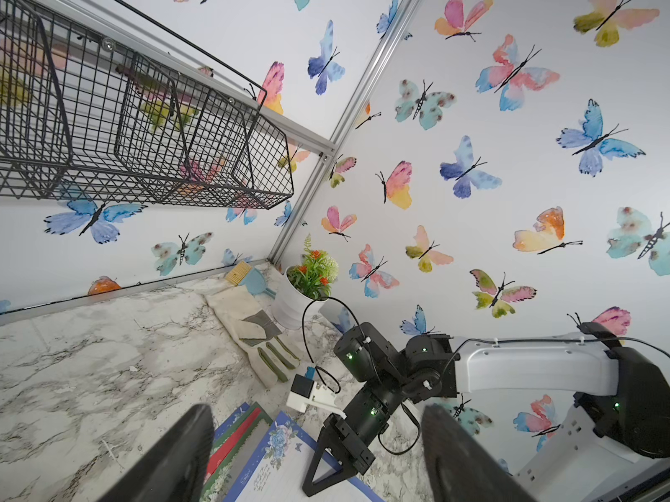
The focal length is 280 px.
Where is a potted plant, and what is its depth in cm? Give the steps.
Pixel: (307, 281)
Opposite edges: (282, 325), (326, 252)
Size in the image = √((326 - 282)² + (325 - 252)²) = 85 px
True size ≈ 20.7 cm
Depth = focal length × true size / size in the image = 280 × 20.7 / 85 = 68.2 cm
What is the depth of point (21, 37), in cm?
25.6
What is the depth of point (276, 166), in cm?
68.8
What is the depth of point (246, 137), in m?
0.51
